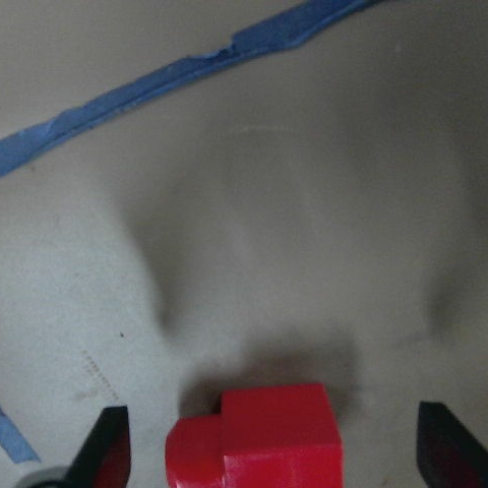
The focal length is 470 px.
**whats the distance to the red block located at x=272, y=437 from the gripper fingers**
1.1 centimetres

